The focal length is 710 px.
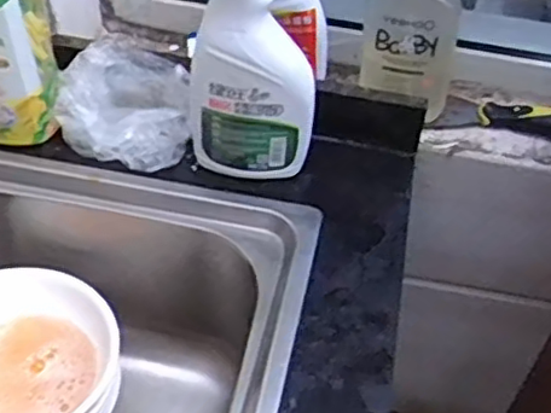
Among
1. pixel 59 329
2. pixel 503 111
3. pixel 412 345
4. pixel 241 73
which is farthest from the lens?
pixel 412 345

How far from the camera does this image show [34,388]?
58.9 centimetres

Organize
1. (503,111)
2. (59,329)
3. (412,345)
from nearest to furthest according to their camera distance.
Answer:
(59,329) → (503,111) → (412,345)

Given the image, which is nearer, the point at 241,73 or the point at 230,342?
the point at 241,73

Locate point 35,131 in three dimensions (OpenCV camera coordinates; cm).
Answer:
(-20.5, -6.5, 62.7)

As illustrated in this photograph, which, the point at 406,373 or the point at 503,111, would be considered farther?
the point at 406,373

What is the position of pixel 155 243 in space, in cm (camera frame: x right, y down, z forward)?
(-10.4, 3.2, 63.1)

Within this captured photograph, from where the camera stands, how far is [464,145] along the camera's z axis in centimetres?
68.4

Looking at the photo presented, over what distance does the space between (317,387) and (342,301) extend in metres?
0.077

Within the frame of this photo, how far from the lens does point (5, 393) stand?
0.587 metres

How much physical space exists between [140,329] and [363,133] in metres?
0.282

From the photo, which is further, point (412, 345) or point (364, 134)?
point (412, 345)

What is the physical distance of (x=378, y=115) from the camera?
0.641m

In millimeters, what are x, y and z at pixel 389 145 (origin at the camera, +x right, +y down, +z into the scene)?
(107, -57, 662)

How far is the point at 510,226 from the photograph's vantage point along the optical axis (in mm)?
715

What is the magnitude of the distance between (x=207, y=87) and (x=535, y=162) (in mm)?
328

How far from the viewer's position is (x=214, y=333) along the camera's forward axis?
0.669 m

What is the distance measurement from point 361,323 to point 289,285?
0.063m

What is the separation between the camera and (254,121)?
578 mm

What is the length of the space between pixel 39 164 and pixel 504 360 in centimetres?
60.3

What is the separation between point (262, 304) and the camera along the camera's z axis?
21.48 inches

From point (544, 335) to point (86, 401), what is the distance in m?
0.538

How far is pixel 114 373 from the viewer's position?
0.588 m
